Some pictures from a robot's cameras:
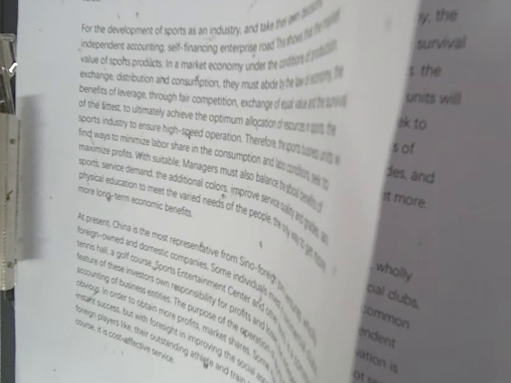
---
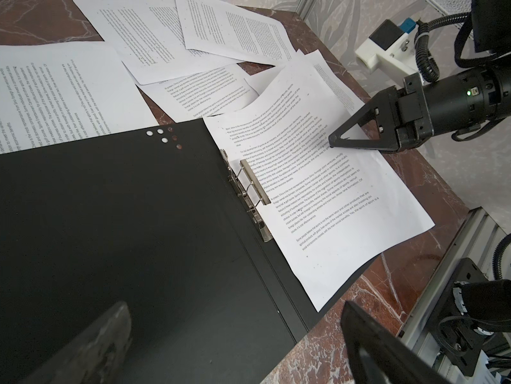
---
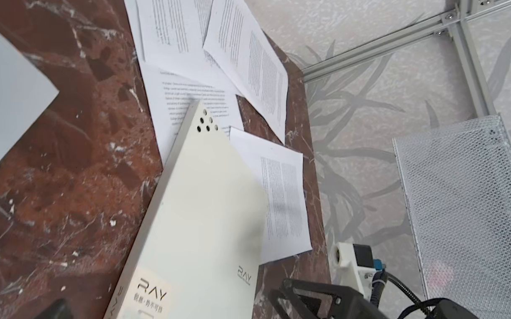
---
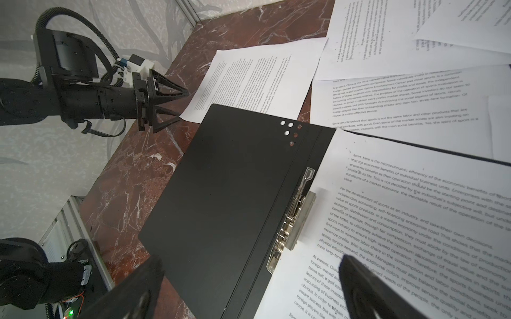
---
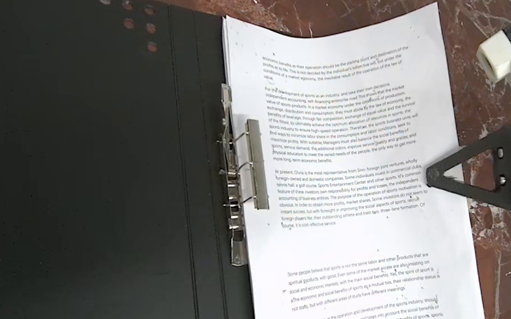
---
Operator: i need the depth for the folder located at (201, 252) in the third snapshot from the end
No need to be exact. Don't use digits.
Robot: thirty-three centimetres
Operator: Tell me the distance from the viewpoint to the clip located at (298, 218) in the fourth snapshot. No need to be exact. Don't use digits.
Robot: twenty-one centimetres
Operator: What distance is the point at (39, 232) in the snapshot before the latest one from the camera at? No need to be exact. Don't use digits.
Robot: fifty-five centimetres
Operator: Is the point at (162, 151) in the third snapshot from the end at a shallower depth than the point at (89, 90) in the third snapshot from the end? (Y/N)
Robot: N
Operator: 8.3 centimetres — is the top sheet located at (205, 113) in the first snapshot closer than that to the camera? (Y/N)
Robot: N
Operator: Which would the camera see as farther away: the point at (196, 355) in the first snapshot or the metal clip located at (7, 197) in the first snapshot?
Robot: the metal clip located at (7, 197) in the first snapshot
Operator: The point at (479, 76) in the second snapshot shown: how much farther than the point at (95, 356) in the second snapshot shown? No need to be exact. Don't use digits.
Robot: seventeen centimetres
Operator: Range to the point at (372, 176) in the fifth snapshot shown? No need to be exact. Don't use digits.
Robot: thirty-seven centimetres
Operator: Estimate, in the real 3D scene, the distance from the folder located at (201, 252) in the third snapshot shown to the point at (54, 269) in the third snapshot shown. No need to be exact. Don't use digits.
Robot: sixteen centimetres
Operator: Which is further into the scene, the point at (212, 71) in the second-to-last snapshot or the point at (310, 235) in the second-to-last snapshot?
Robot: the point at (212, 71) in the second-to-last snapshot
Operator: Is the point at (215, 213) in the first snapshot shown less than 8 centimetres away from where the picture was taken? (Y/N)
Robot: N
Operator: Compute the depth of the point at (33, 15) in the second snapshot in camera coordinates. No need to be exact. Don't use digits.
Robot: twenty-nine centimetres
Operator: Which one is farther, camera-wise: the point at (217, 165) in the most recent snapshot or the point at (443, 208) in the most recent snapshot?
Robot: the point at (443, 208) in the most recent snapshot
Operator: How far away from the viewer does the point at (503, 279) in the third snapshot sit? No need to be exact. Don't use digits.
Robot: sixty-three centimetres
